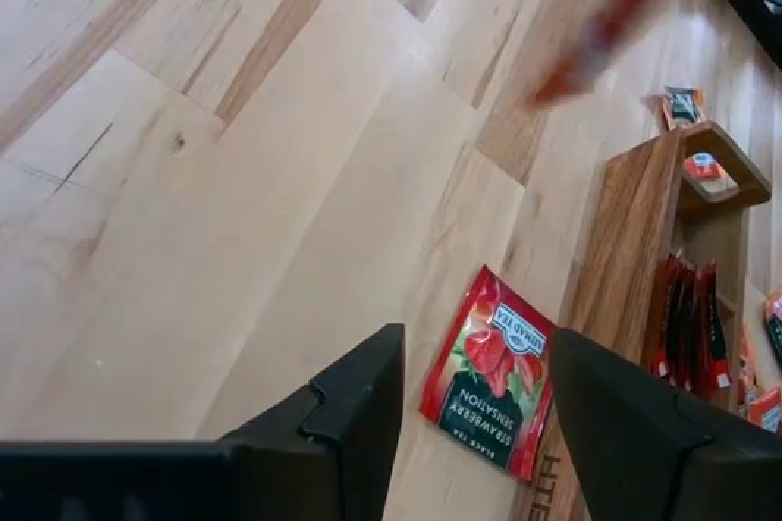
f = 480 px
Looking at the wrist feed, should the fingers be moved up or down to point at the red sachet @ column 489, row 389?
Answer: down
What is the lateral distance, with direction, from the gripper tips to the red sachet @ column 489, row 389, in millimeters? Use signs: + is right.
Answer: 9
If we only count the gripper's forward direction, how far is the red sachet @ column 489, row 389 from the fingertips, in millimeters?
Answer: 84
